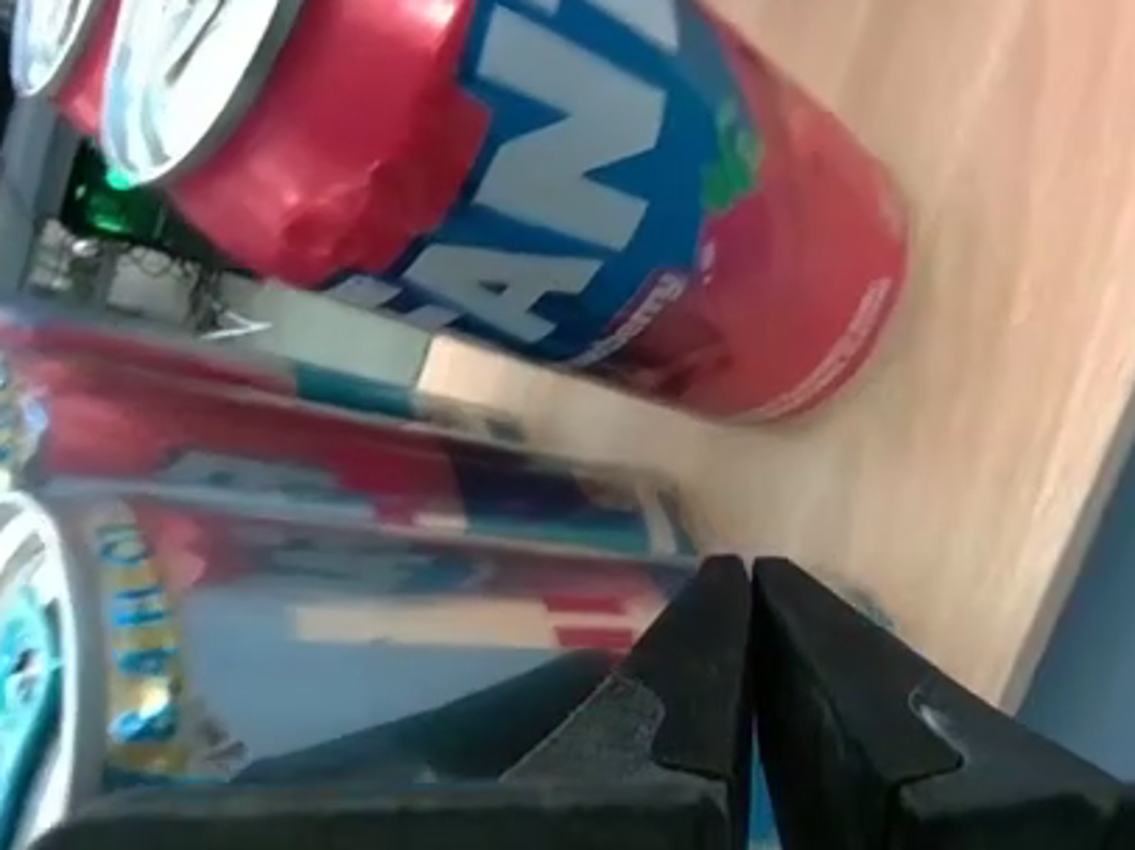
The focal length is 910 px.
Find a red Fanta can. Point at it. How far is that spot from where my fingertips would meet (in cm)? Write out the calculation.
Where the fingertips would meet: pixel (746, 606), depth ≈ 11.0 cm
Red Fanta can: pixel (459, 124), depth ≈ 10.5 cm
Forward = object depth - fingertip depth = 10.5 - 11.0 = -0.5 cm
Right of the fingertips ≈ -3.4 cm
Down from the fingertips ≈ -5.7 cm
Straight-line distance = sqrt(forward^2 + right^2 + down^2) = sqrt((-0.5)^2 + (-3.4)^2 + (-5.7)^2) = 6.7 cm
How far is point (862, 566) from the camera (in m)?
0.176
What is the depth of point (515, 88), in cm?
10.7
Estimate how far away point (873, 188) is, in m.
0.173
